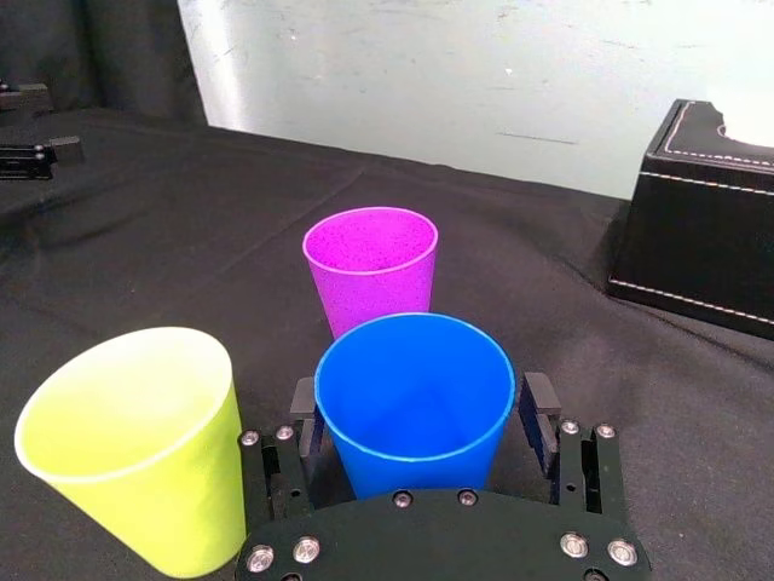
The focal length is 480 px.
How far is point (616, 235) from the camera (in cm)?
36.9
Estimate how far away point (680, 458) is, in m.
0.212
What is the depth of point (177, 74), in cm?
84.6
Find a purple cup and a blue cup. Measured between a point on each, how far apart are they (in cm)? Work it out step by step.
Purple cup: pixel (371, 274), depth ≈ 19.4 cm
Blue cup: pixel (414, 400), depth ≈ 19.6 cm
Offset across the image ≈ 5.4 cm
Depth offset = 19.6 - 19.4 = 0.2 cm
Total distance = sqrt(offset across the image^2 + depth offset^2) = sqrt(5.4^2 + 0.2^2) = 5.4 cm
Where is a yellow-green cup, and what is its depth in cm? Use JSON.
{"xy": [134, 448], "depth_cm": 18.4}
